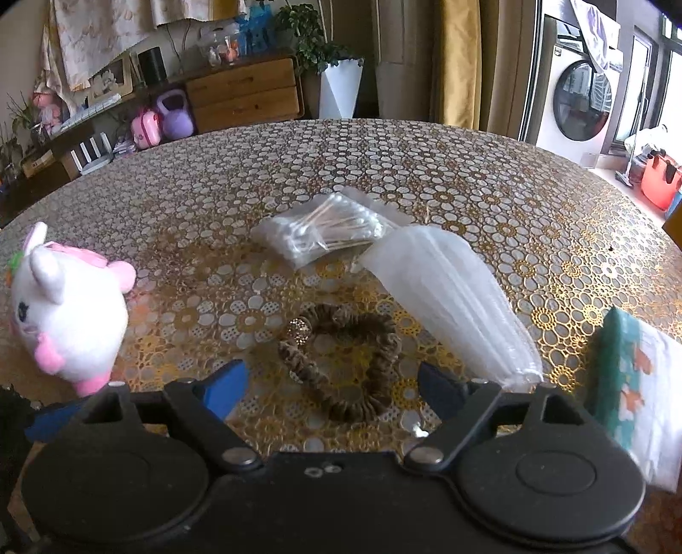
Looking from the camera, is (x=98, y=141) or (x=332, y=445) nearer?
(x=332, y=445)

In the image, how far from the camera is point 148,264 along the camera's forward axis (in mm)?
244

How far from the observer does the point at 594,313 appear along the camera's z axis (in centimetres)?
17.6

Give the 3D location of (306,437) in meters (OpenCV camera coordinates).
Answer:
(-0.014, 0.074, 0.147)

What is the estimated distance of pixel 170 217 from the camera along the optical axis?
28.8 centimetres

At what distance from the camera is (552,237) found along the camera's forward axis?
0.230 metres

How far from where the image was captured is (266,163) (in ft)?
1.113

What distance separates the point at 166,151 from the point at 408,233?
16.67 inches

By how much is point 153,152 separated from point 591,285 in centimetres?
60.0

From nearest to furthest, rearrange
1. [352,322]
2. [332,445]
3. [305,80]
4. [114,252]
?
[332,445]
[352,322]
[114,252]
[305,80]

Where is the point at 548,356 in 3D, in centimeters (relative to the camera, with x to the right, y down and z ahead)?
(13.2, 4.1, 16.1)

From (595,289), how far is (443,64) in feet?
4.020

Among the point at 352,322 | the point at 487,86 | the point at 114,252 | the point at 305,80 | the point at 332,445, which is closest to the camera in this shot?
the point at 332,445

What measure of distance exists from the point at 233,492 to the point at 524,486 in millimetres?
51

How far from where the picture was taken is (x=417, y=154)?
0.330 metres

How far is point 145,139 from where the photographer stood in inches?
48.76

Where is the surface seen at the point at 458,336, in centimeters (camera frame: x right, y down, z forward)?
(6.6, 2.5, 15.9)

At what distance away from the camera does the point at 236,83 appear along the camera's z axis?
114.4cm

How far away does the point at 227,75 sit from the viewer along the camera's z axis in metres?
1.105

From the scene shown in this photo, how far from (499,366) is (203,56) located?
1810 millimetres

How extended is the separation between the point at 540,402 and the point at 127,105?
1903 mm

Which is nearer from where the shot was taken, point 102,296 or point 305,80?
point 102,296

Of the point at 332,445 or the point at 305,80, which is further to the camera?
the point at 305,80
